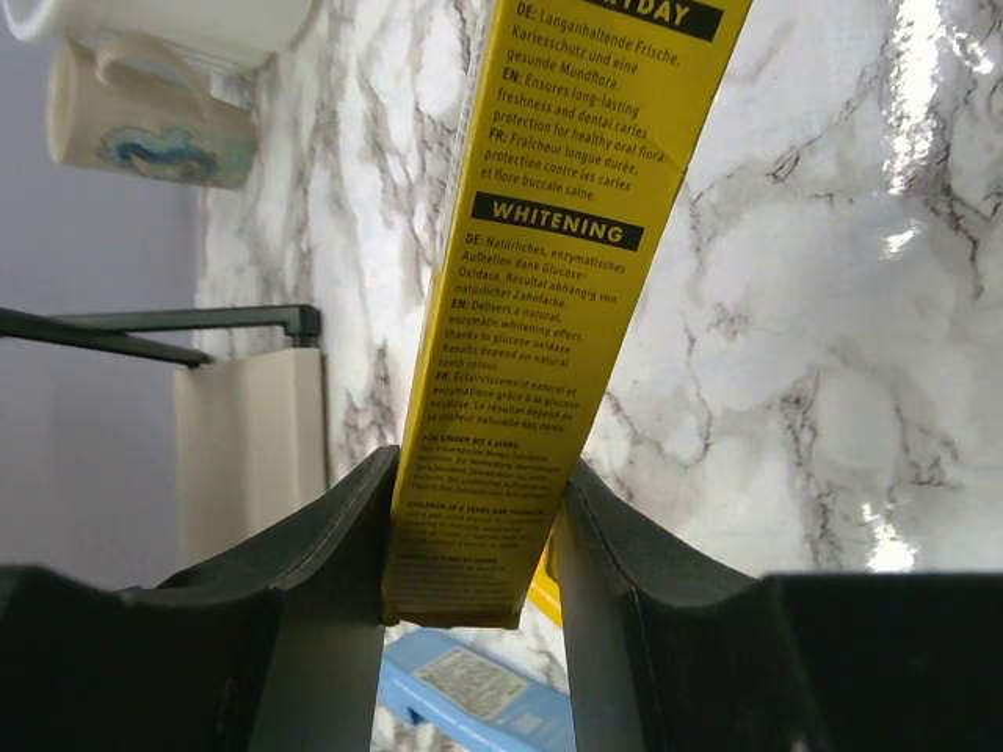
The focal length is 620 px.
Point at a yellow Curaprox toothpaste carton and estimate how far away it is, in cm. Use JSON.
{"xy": [583, 116], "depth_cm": 8.4}
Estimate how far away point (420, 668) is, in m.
0.328
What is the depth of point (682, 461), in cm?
26.1
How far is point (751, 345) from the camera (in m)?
0.240
